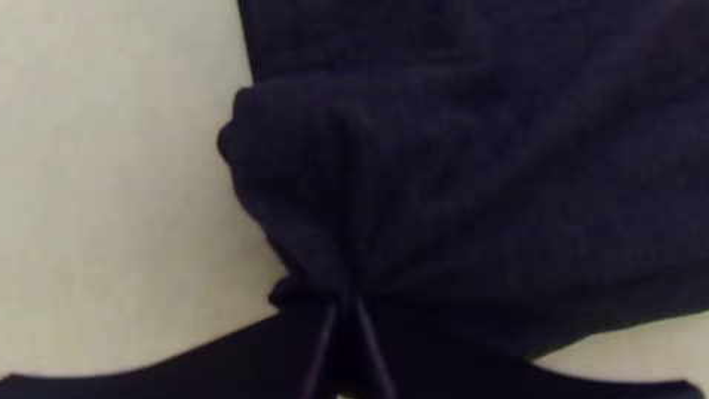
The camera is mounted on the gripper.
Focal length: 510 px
The surface at <122, 160> lies at roughly 16 cm from the camera.
The estimated depth of the surface at <49, 218> from the camera is 15 cm.
The surface at <195, 233> is at a depth of 16 cm.
A string stretched from the surface at <657, 114> to the surface at <506, 266> would measure 9 cm.
The surface at <552, 288> and the surface at <195, 233> sit about 12 cm from each other.
In camera coordinates, the surface at <88, 165> has a depth of 15 cm.
Looking through the camera, the surface at <657, 114> is about 17 cm away.
